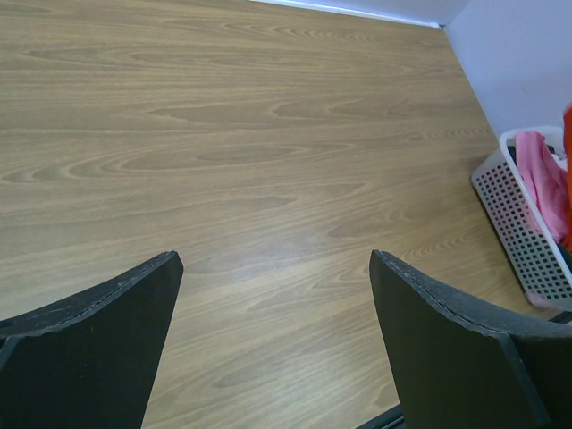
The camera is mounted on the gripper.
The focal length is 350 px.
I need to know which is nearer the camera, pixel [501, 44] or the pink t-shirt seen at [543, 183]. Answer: The pink t-shirt seen at [543, 183]
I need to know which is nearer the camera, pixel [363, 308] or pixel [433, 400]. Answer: Pixel [433, 400]
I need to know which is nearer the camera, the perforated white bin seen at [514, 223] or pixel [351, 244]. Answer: Pixel [351, 244]
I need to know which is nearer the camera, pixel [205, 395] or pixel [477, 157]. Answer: Pixel [205, 395]
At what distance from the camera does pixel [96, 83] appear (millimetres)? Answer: About 455 mm
